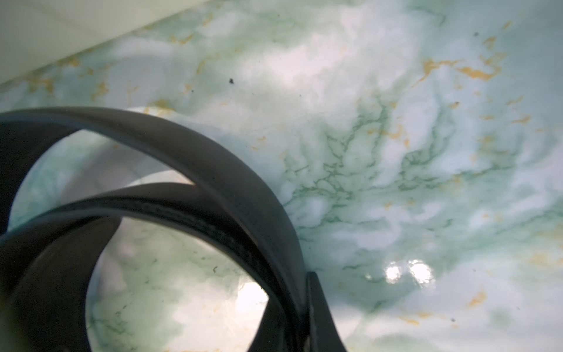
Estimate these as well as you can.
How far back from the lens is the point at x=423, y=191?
8.6 cm
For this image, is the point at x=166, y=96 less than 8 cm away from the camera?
No
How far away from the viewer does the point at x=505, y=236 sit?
8.3 cm
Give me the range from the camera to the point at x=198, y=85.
9.9 cm
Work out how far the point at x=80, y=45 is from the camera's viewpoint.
10.1 cm
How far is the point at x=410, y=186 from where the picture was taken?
8.7 cm
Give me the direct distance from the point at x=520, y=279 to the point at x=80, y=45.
23.1 cm
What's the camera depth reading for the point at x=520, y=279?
8.3 cm
